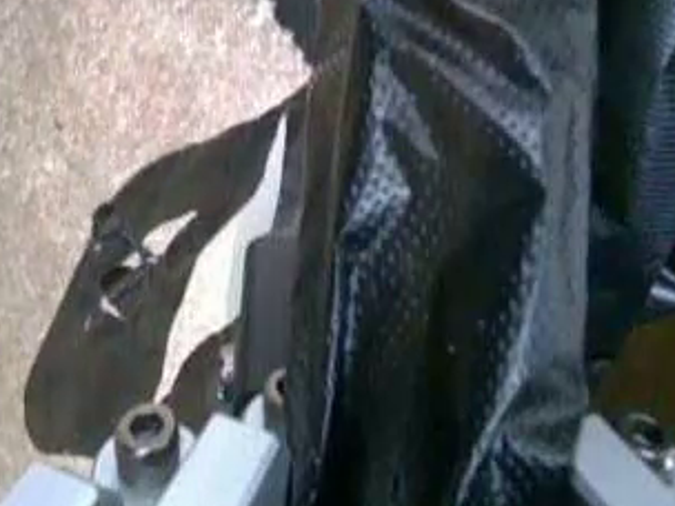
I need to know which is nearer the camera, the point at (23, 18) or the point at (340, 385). the point at (340, 385)
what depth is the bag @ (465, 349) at 7.8 cm
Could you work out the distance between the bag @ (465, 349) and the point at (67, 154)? 44.3 cm
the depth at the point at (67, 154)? 47.1 cm
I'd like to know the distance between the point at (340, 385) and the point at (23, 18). 42.8 cm
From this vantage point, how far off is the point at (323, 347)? 8.4 cm
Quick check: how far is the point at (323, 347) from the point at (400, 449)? 1.2 cm
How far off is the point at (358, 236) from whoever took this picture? 8.3 cm
